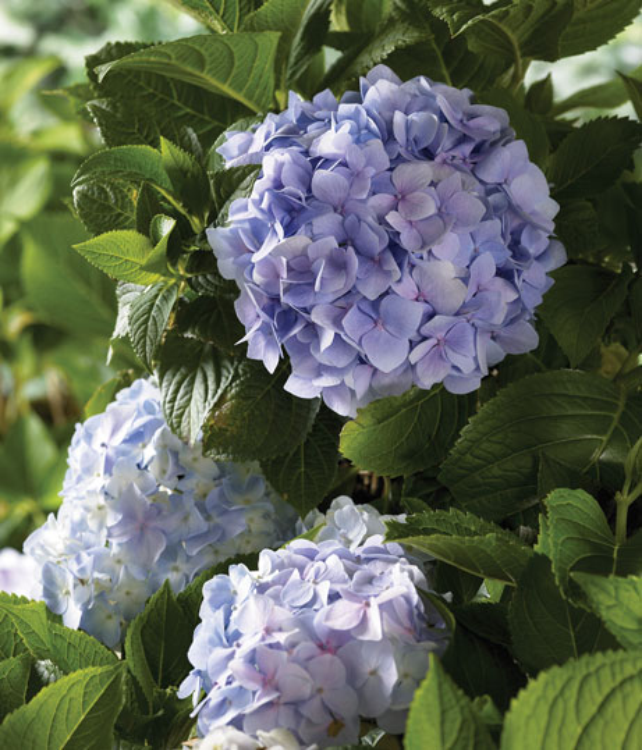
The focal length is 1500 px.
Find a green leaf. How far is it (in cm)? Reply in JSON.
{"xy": [213, 64], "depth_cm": 82.6}
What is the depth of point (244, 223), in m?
0.75
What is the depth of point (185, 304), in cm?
83.2
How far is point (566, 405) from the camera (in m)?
0.81
